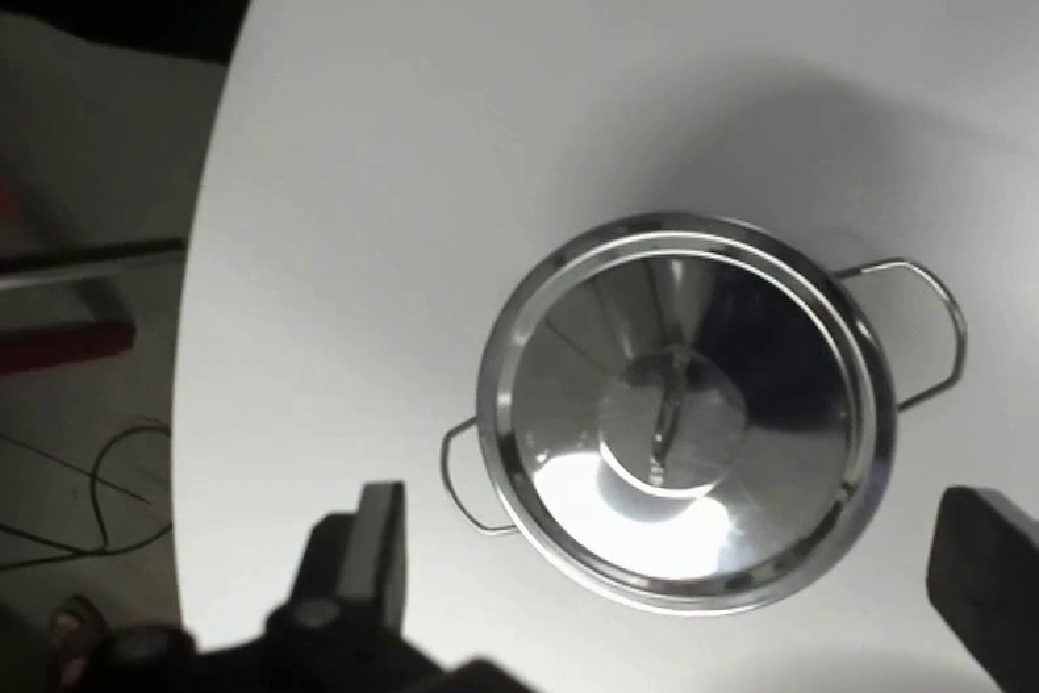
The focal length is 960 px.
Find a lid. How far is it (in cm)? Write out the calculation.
Position in the image: (689, 408)
Edge pixels: (507, 303), (863, 525)
Apparent span = √((863 - 507)² + (525 - 303)²) = 420 px
True span ≈ 9.6 cm
Distance from the camera = focal length × true span / apparent span = 960 × 9.6 / 420 = 21.9 cm
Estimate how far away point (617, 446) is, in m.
0.234
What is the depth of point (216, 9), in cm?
50.0
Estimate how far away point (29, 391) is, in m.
1.389
